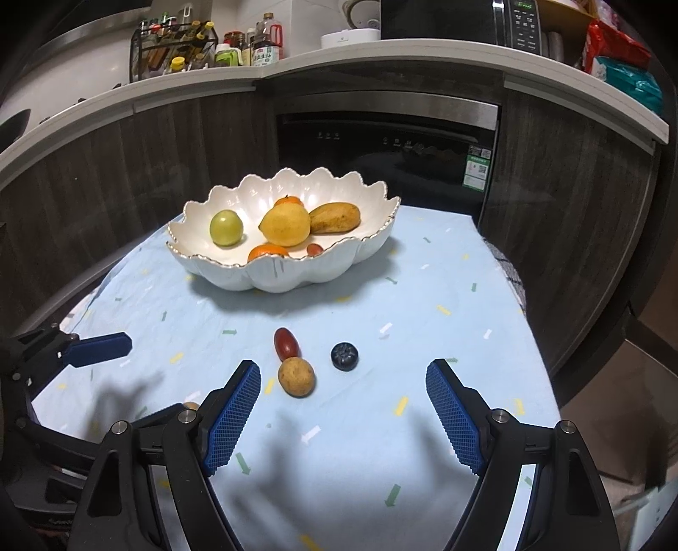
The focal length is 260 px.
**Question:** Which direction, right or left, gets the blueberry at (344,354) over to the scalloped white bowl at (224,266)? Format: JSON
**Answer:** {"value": "left"}

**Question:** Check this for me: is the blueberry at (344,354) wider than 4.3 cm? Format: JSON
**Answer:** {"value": false}

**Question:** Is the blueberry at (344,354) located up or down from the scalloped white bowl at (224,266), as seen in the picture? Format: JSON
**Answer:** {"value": "down"}

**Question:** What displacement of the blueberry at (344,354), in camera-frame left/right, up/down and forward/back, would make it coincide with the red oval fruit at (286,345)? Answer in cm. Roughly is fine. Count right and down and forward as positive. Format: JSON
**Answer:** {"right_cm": -5, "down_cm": -1, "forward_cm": 0}

